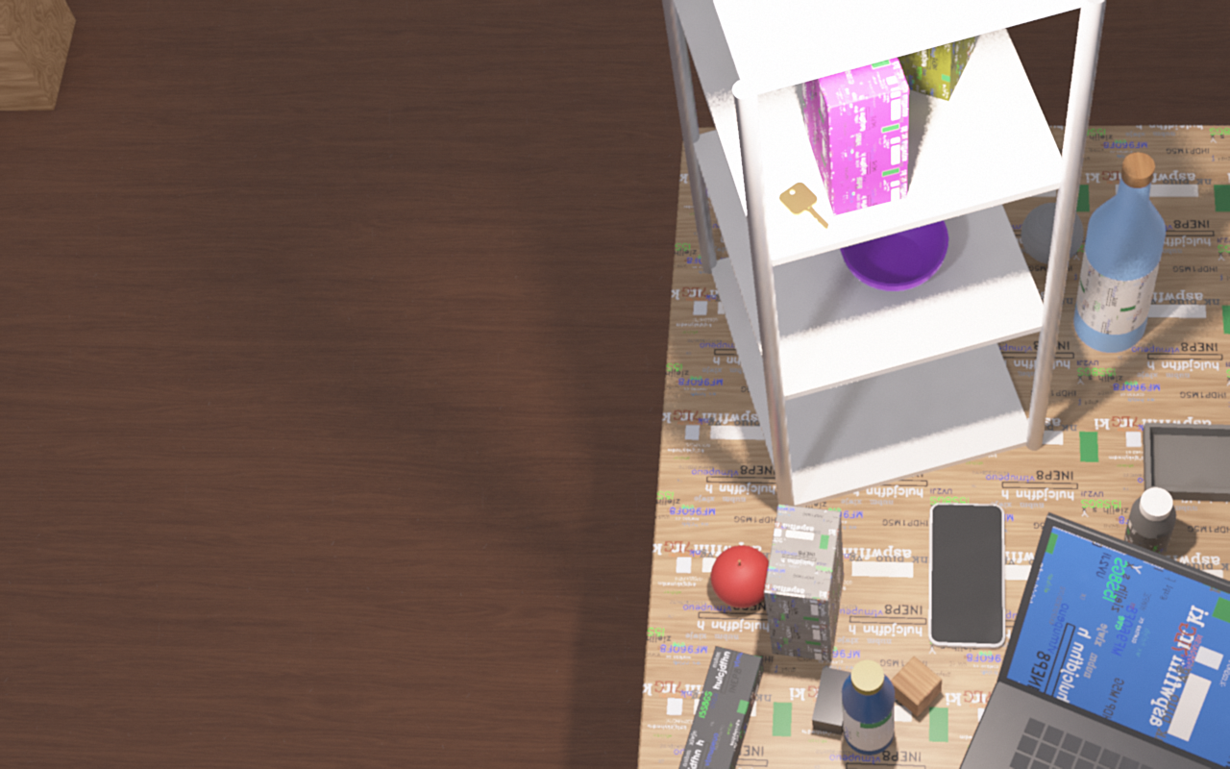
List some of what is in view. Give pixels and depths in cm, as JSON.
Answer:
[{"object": "bottle", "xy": [868, 708], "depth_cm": 196.2}, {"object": "box", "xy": [804, 582], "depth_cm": 198.7}]

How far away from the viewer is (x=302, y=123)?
3581 millimetres

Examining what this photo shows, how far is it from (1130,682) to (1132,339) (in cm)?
40.7

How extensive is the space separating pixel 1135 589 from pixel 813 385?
352mm

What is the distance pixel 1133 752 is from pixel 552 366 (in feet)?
4.788

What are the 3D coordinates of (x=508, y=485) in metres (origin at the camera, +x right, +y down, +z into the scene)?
(-0.163, 0.155, 3.211)

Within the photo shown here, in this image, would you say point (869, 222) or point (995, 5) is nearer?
point (995, 5)

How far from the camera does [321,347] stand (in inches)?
132.52

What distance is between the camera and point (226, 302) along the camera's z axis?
3.428m

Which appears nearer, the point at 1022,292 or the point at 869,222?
the point at 869,222

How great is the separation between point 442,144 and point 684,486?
1442 mm

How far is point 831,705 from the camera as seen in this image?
6.777 feet

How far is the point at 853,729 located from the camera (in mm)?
2013

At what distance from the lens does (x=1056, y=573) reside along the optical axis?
1.976m

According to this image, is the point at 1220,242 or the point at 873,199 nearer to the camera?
the point at 873,199

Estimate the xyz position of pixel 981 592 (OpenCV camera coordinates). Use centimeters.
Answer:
(37.2, 21.1, 212.6)

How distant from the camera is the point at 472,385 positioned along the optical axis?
129.95 inches

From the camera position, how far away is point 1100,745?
2034 millimetres
